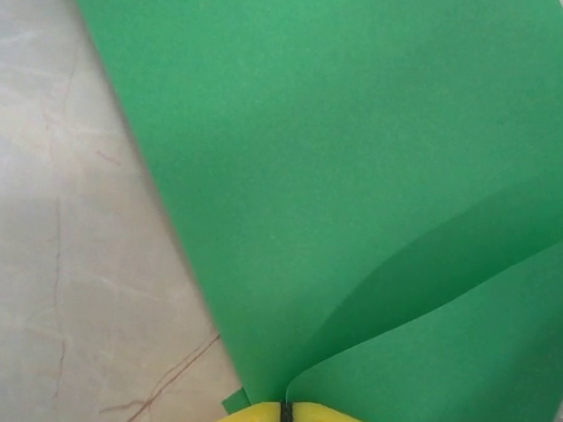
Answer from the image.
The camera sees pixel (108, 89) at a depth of 8.4 cm.
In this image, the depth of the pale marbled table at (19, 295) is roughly 7.8 cm.
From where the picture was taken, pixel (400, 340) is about 9.4 cm away.
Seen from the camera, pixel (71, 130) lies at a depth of 8.2 cm.
